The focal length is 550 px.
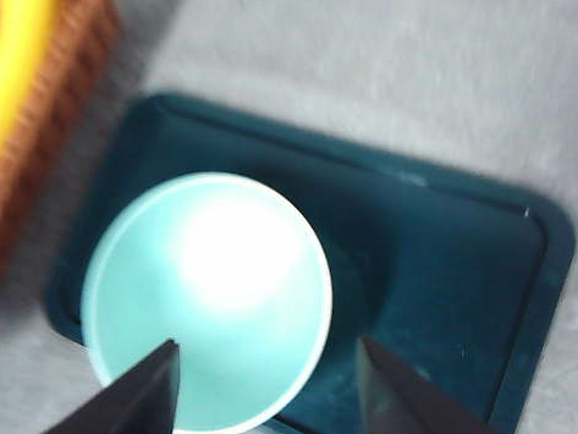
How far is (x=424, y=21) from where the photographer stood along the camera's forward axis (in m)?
0.319

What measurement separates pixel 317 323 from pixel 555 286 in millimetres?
115

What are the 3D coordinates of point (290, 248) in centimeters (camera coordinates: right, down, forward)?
(0.1, 1.6, 28.0)

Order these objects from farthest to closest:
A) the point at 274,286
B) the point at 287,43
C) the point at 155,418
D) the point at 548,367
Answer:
1. the point at 287,43
2. the point at 274,286
3. the point at 548,367
4. the point at 155,418

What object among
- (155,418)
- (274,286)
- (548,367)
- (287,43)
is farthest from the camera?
(287,43)

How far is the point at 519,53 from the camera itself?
0.991 feet

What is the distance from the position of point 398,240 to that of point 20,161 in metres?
0.208

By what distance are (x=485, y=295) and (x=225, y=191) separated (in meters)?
0.137

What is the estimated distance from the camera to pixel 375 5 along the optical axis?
329mm

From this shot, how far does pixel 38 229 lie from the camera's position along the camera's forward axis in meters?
0.350

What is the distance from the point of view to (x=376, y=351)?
4.45 inches

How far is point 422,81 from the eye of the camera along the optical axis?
12.25 inches

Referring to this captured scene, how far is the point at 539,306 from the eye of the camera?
0.872 feet

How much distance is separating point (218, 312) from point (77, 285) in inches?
3.68

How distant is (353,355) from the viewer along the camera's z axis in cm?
28.3

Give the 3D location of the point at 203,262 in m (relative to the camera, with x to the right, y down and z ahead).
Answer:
(-0.048, 0.025, 0.306)

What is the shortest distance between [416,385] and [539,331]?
0.192 meters

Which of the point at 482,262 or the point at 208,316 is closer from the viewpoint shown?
the point at 482,262

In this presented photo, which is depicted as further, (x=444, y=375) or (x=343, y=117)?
(x=343, y=117)

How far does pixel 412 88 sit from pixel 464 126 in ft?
0.119

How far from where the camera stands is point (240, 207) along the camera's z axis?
0.923 ft

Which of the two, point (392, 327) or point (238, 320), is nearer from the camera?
point (392, 327)

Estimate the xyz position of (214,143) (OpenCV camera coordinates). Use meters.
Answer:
(-0.045, -0.044, 0.330)
